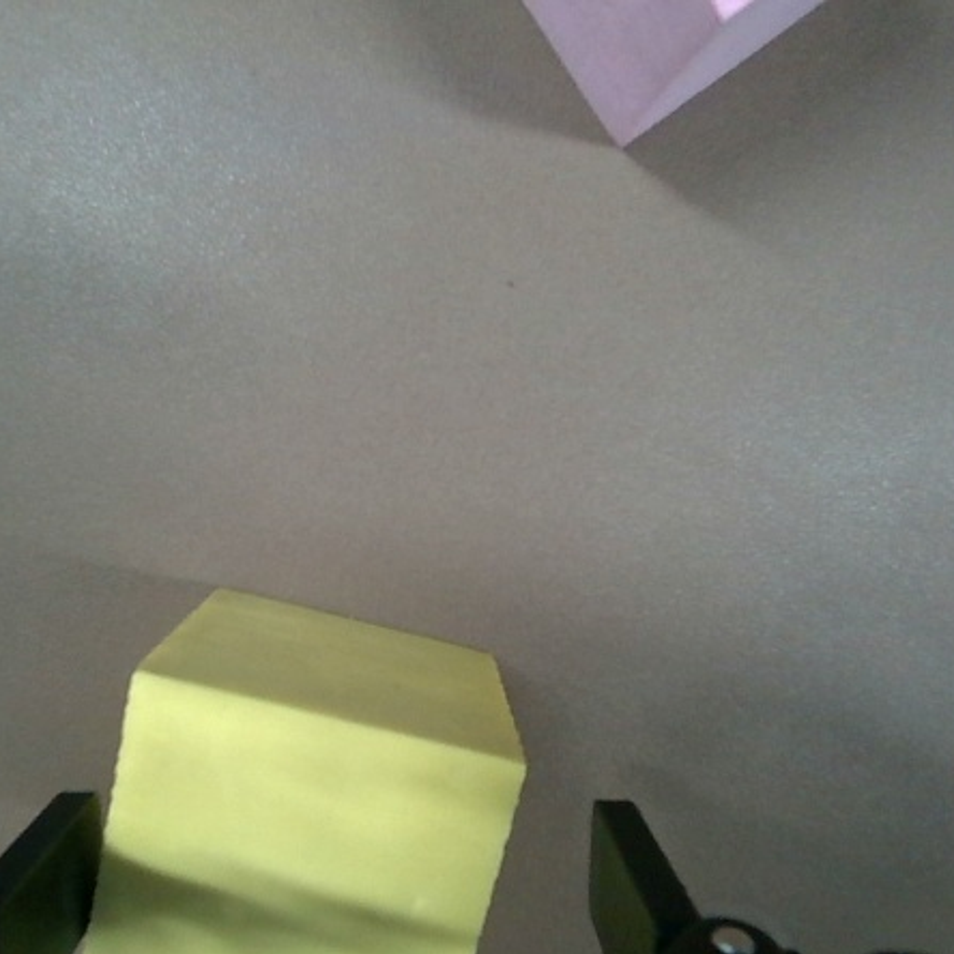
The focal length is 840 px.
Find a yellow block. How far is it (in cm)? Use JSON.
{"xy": [314, 796], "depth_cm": 13.1}
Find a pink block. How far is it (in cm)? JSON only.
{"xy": [639, 54], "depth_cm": 14.0}
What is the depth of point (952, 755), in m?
0.19
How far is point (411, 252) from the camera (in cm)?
17.7
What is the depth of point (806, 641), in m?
0.19
